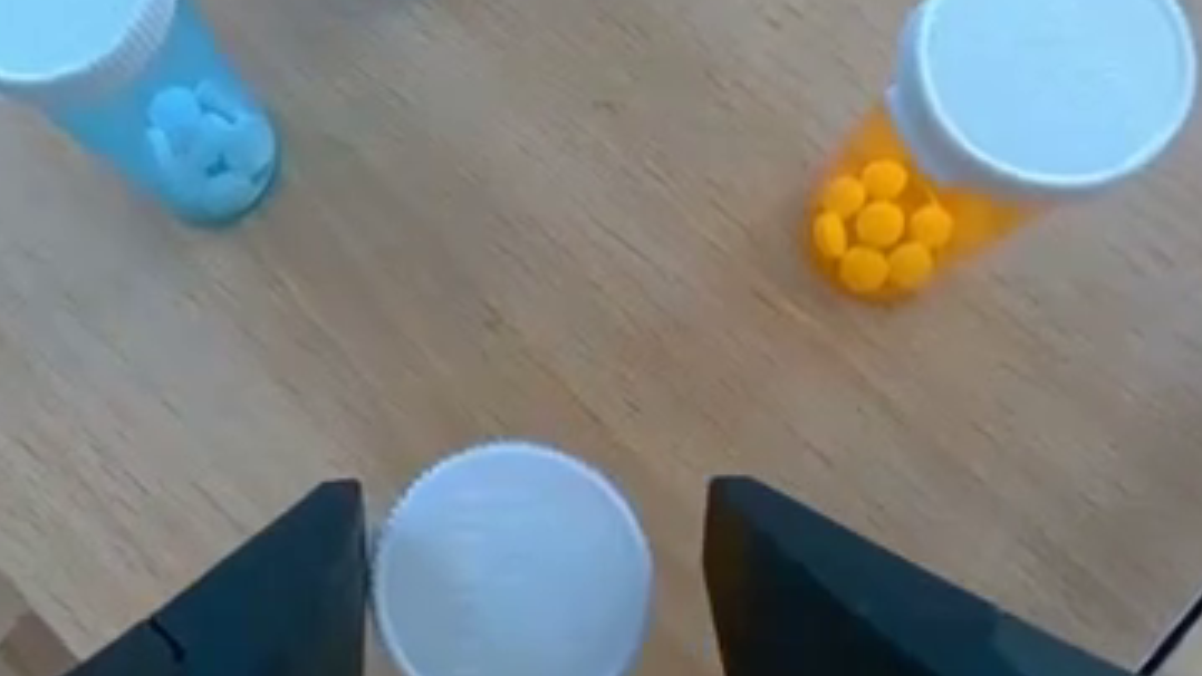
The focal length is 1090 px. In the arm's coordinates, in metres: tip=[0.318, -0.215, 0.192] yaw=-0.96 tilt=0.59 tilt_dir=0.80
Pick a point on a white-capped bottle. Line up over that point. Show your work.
White-capped bottle: pixel (510, 583)
Going straight down, the gripper lands at: (557, 520)
Gap right in the image ≈ -0.005 m
Gap up in the image ≈ -0.007 m
Image right, in the arm's axes = (cos(yaw), sin(yaw)) = (cos(-0.96), sin(-0.96)) = (0.574, -0.819)
Image up, in the arm's axes = (-sin(yaw), cos(yaw)) = (0.819, 0.574)
Move = gap right × image right + gap up × image up = -0.005 × (0.574, -0.819) + (-0.007) × (0.819, 0.574) = (-0.009, 0.000) m
New position = tip + move = (0.318, -0.215) + (-0.009, 0.000) = (0.309, -0.215) m
Length of the move = √((-0.009)² + 0.000²) = 0.009 m
Lined up already (within 0.02 m)? 0.009 < 0.02, so yes
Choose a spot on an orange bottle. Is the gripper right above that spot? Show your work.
Orange bottle: pixel (1002, 115)
Going straight down, the gripper lands at: (557, 520)
Gap right in the image ≈ 0.042 m
Gap up in the image ≈ 0.036 m
Image right, in the arm's axes = (cos(yaw), sin(yaw)) = (cos(-0.96), sin(-0.96)) = (0.574, -0.819)
Image up, in the arm's axes = (-sin(yaw), cos(yaw)) = (0.819, 0.574)
Move = gap right × image right + gap up × image up = 0.042 × (0.574, -0.819) + 0.036 × (0.819, 0.574) = (0.054, -0.014) m
New position = tip + move = (0.318, -0.215) + (0.054, -0.014) = (0.372, -0.229) m
Length of the move = √(0.054² + (-0.014)²) = 0.056 m
Lined up (within 0.02 m)? 0.056 ≥ 0.02, so no
